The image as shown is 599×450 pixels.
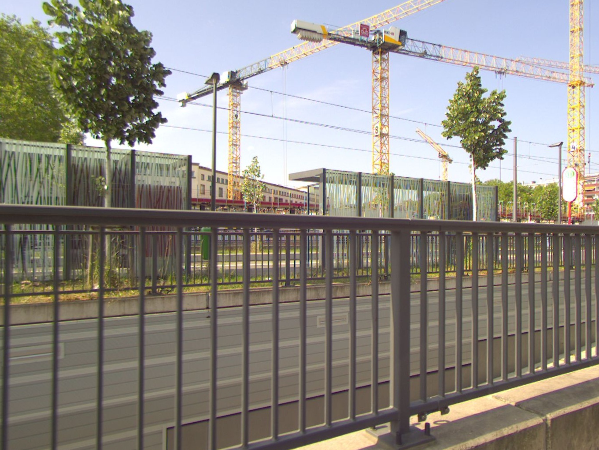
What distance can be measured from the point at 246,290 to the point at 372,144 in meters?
55.3

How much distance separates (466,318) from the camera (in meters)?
10.5

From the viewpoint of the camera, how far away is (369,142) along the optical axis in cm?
6097

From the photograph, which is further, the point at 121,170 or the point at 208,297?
the point at 121,170

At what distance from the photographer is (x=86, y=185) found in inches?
351

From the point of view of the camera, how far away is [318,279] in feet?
28.1

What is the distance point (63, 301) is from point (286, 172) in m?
7.73

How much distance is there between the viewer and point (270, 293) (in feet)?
26.1

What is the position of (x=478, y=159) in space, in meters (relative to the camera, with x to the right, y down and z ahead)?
(5.37, -1.89, 12.96)

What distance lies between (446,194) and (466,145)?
1.67m

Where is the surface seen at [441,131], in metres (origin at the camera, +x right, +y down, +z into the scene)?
(4.20, -2.65, 12.80)

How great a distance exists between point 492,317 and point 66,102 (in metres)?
10.4

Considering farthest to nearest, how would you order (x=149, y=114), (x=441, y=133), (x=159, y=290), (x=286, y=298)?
1. (x=441, y=133)
2. (x=149, y=114)
3. (x=286, y=298)
4. (x=159, y=290)

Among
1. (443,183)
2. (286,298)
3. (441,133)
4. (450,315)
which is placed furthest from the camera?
(443,183)

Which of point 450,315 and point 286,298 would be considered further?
point 450,315

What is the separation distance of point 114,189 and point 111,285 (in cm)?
305

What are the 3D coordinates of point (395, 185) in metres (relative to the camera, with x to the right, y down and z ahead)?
(2.87, -1.13, 12.88)

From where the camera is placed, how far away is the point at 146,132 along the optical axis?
8.59 meters

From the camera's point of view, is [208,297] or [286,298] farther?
[286,298]

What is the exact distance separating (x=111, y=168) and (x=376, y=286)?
19.9 ft

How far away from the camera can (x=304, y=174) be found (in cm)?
1329

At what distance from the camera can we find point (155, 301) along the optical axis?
6.94 meters

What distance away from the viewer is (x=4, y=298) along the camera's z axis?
6.35 meters
